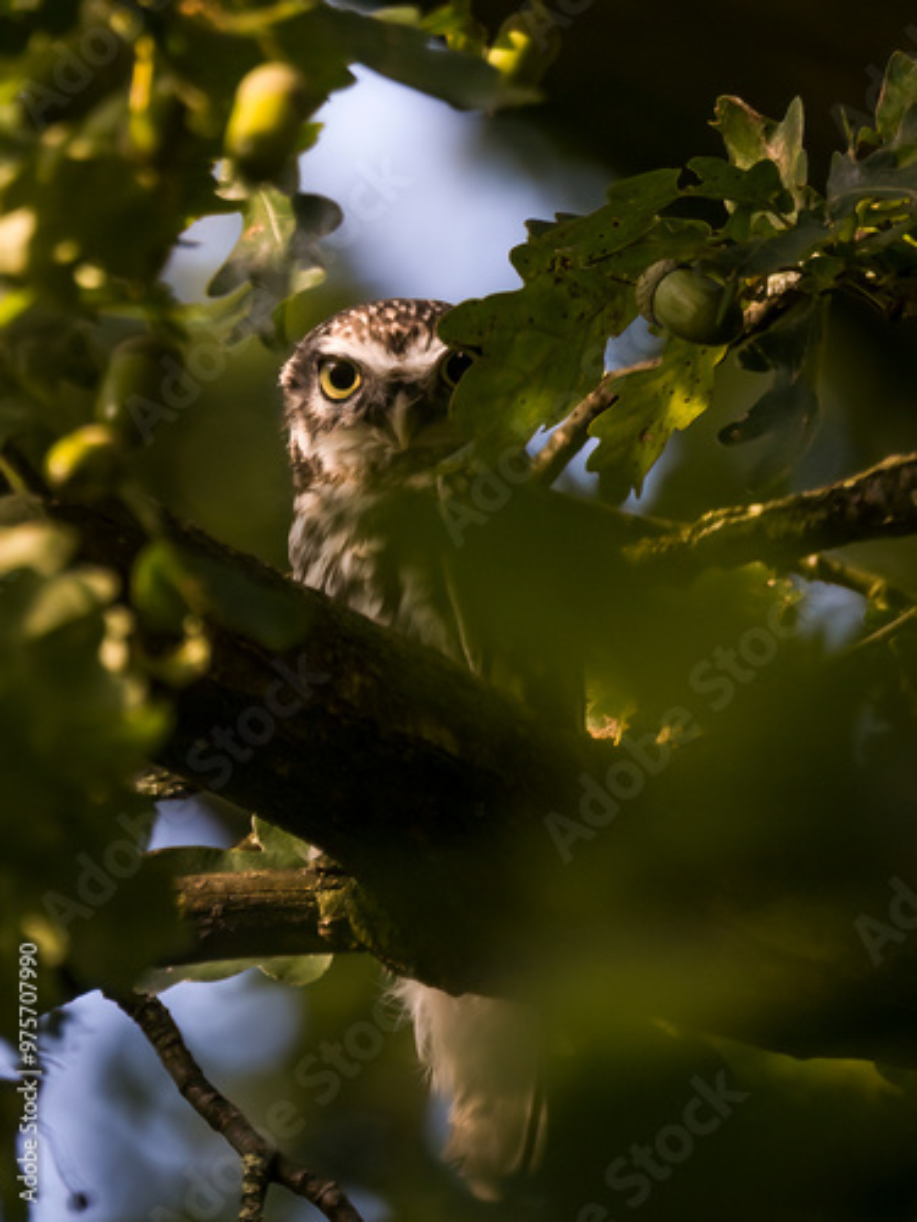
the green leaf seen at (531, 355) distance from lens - 52.6 cm
